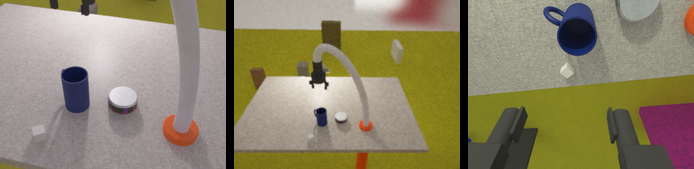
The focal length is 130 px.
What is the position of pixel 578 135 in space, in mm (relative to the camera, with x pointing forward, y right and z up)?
(2473, -55, -936)

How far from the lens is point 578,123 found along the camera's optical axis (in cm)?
222.5

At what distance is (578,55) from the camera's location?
0.256m

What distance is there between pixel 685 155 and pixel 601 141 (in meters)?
1.447

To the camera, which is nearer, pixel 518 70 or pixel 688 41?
pixel 688 41

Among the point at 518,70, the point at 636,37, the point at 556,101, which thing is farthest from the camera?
the point at 556,101

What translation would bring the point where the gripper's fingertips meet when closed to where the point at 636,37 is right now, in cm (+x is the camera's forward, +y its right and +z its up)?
(24.2, 15.2, 14.2)

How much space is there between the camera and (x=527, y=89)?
1.541 ft

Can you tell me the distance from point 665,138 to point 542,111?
1.635m

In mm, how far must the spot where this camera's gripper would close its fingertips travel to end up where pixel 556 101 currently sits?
1822

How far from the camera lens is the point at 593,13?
309 millimetres

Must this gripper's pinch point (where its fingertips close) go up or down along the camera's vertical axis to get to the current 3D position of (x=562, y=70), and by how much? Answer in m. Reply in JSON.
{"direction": "up", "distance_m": 0.061}

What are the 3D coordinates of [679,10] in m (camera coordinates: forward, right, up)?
(0.302, 0.221, 0.167)

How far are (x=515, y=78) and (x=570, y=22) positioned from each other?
0.254m

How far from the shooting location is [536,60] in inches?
15.44

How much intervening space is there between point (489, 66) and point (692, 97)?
223.0 centimetres

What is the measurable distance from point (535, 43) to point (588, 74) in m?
0.175

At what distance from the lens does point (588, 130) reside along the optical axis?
236.4cm

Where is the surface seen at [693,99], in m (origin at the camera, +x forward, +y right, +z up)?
(1.804, 1.501, -0.196)

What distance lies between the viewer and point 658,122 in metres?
1.701

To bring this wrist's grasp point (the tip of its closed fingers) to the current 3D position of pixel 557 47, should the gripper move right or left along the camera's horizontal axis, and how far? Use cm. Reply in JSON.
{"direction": "left", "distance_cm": 5.3}

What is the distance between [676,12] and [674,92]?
5.762 ft

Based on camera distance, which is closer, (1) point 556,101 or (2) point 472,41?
(2) point 472,41

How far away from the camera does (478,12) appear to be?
311 mm

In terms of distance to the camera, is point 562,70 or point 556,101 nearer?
point 562,70

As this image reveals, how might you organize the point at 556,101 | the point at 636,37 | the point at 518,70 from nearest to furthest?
the point at 636,37
the point at 518,70
the point at 556,101

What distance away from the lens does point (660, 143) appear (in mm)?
1504
